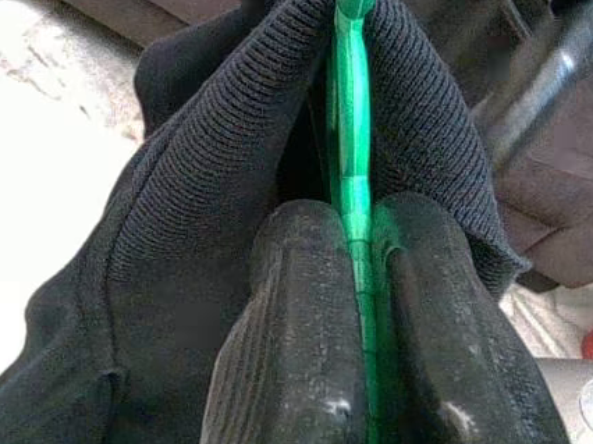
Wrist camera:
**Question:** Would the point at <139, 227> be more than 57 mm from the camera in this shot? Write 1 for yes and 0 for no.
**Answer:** 1

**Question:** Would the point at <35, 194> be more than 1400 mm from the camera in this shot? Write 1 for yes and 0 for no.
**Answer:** 0

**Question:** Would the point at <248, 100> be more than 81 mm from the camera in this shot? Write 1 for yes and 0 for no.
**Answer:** 1

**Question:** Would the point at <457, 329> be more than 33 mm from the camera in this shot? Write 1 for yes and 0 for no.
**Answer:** 1

